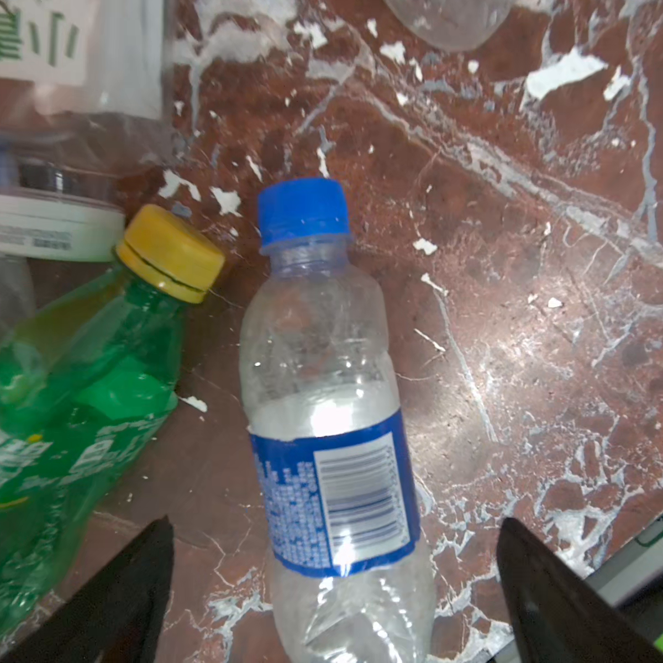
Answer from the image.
Question: What is the remaining forward travel for the fingers to reach the blue cap? Tell me briefly.
Answer: Approx. 5.7 cm.

Question: Check whether the end effector's approach axis comes within 3 cm of the blue cap. Return a boolean.
Answer: false

Question: Left of the end effector or right of it, where's the green bottle at pixel (x=68, y=399)? Tell me briefly.
Answer: Confirmed: left.

Question: Estimate the camera's range to the green bottle at pixel (x=68, y=399). Tell me briefly.
Answer: Around 11.0 cm.

